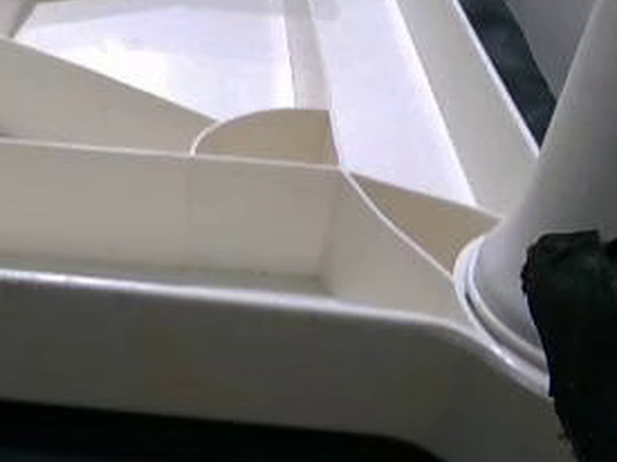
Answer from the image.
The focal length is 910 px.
How distant is point (28, 28) from point (425, 144)?
a) 0.08 meters b) 0.29 meters c) 0.15 meters d) 0.04 meters
Answer: c
How far away from the viewer does point (169, 176) sit?
a) 0.39 meters b) 0.20 meters
Answer: b
distance from camera to point (205, 135)?
a) 0.05 meters b) 0.22 meters c) 0.10 meters d) 0.02 meters
Answer: b
farther from camera: point (28, 28) than point (144, 176)?
a) No b) Yes
Answer: b
Check the photo: how much farther is point (21, 72) than point (503, 263)?
a) 0.07 meters b) 0.16 meters c) 0.35 meters d) 0.76 meters
Answer: a
Depth estimate for point (425, 144), please.
a) 0.54 meters b) 0.28 meters
Answer: b
